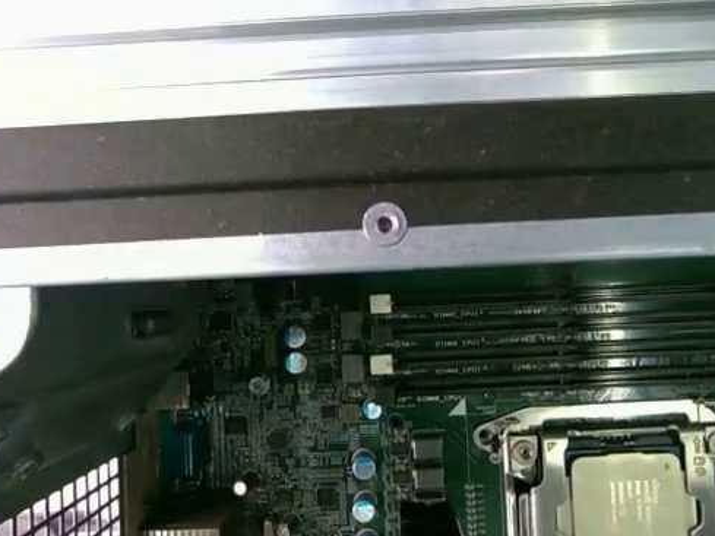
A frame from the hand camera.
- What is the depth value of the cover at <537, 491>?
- 19.8 cm.
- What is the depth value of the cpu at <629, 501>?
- 19.6 cm.
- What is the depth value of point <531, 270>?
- 20.9 cm.
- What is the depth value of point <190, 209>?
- 6.5 cm.
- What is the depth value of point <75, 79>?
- 24.7 cm.
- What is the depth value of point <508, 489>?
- 20.1 cm.
